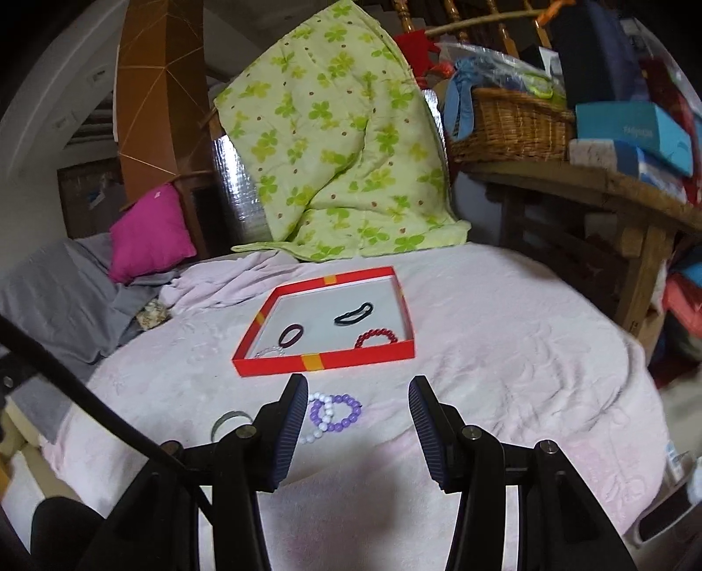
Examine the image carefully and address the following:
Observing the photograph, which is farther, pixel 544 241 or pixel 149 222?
pixel 544 241

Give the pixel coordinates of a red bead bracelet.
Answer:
(376, 338)

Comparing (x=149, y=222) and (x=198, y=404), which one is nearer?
(x=198, y=404)

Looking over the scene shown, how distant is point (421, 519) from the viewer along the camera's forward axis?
17.3 cm

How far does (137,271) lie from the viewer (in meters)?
0.75

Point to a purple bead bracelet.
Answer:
(345, 412)

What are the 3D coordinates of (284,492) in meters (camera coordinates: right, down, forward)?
(-0.069, 0.174, 0.208)

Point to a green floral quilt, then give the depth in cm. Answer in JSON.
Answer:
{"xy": [338, 145], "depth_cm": 88.6}

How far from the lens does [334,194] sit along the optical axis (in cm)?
95.0

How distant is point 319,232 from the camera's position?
3.141ft

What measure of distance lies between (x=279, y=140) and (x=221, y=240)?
53.7cm

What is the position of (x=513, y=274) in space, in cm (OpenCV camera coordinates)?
(35.3, -7.9, 52.6)

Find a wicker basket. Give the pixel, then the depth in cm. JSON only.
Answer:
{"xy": [511, 125], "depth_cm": 50.5}

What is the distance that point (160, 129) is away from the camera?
0.73 m

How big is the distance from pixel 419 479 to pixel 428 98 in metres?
1.15

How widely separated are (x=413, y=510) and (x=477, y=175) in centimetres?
99.4

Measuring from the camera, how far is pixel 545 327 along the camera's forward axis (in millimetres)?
350

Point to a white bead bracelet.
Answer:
(319, 411)

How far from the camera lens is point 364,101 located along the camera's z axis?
2.689 ft

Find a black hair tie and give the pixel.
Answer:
[353, 313]

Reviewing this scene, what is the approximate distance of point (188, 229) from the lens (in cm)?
91.9

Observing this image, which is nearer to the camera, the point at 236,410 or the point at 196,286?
the point at 236,410

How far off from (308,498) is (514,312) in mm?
411
